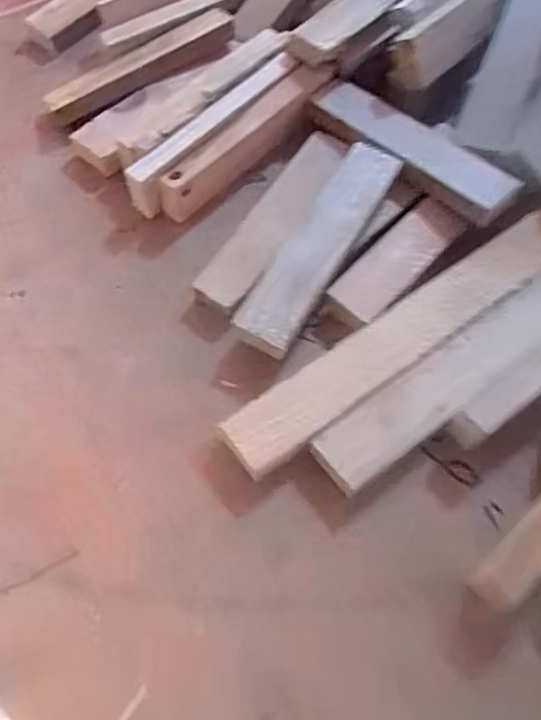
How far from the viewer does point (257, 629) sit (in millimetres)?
319

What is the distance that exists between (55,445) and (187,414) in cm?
8.0

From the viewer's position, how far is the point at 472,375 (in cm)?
35.6

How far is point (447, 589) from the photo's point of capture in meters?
0.33

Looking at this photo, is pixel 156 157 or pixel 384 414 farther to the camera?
pixel 156 157

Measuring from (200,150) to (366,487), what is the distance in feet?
0.80

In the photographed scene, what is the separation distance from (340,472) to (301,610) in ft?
0.24

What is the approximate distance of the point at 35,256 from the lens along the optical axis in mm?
422

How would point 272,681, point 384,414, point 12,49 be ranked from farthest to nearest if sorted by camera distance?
point 12,49, point 384,414, point 272,681

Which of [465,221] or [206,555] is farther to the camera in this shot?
[465,221]

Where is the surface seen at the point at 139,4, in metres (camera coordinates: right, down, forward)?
(-0.108, -0.294, 0.494)

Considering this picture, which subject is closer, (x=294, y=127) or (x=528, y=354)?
(x=528, y=354)

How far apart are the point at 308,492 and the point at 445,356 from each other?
11.3 cm

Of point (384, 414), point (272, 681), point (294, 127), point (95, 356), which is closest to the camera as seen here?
point (272, 681)

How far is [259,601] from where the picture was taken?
325 mm

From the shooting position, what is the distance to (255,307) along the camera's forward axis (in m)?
0.37

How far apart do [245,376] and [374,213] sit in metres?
0.14

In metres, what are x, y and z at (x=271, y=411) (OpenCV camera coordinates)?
(0.001, 0.029, 0.349)

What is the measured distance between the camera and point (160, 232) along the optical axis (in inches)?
16.93

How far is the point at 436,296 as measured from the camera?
14.96 inches

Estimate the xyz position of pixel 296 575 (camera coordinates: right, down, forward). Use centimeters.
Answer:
(1.3, 11.4, 33.0)

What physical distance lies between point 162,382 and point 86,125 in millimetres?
210

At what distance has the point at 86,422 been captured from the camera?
0.37 meters
